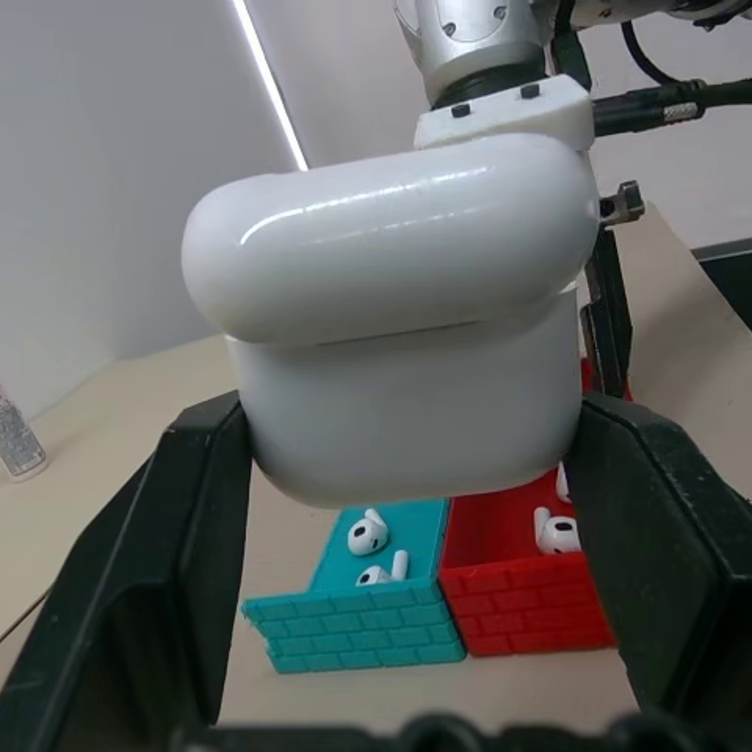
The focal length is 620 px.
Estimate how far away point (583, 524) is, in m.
0.087
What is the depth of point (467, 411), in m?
0.086
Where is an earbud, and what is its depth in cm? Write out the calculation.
Position in the image: (368, 536)
Edges: (351, 552), (382, 521)
Apparent size = √((382 - 351)² + (552 - 521)²) = 44 px
Actual size ≈ 1.9 cm
Depth = focal length · actual size / apparent size = 620 · 1.9 / 44 = 26.8 cm
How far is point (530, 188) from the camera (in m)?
0.069
